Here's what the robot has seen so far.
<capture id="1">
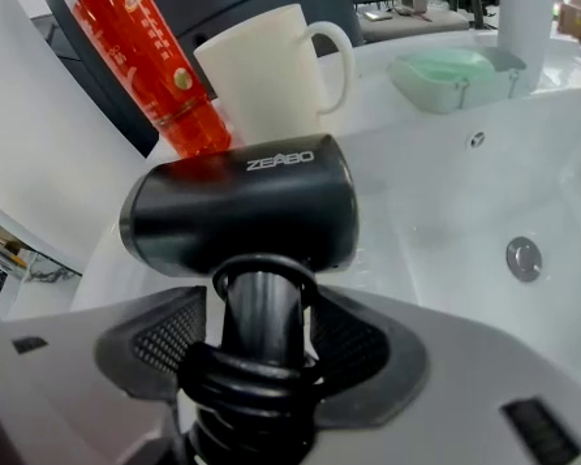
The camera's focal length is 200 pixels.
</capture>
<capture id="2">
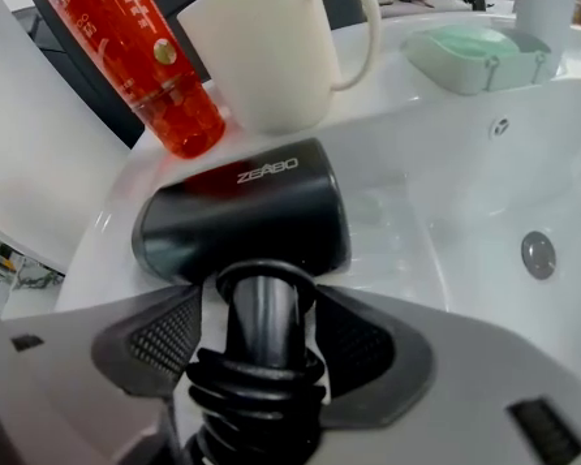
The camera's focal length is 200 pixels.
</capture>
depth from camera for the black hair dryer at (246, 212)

9.3 cm.

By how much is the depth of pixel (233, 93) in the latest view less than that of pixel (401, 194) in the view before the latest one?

3.9 cm.

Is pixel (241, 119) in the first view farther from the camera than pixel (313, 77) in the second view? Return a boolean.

True

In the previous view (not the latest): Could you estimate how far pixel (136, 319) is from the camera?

6.2 cm.

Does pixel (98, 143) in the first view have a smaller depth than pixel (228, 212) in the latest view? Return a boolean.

False

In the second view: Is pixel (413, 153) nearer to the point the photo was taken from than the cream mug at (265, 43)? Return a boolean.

False

